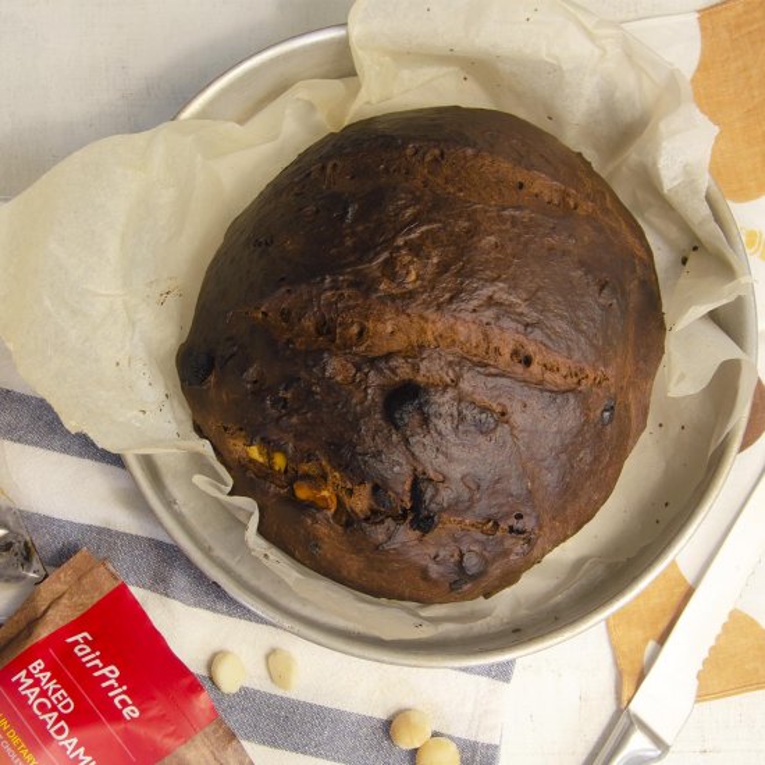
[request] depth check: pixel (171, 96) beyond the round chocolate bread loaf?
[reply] yes
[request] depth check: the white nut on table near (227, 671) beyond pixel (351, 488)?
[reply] yes
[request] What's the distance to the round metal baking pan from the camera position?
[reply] 21.9 in
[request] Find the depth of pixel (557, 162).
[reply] 19.9 in
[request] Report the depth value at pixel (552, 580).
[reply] 22.2 in
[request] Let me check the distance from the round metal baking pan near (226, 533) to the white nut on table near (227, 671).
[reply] 2.9 in
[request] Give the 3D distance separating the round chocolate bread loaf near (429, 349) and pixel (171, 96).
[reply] 8.1 in
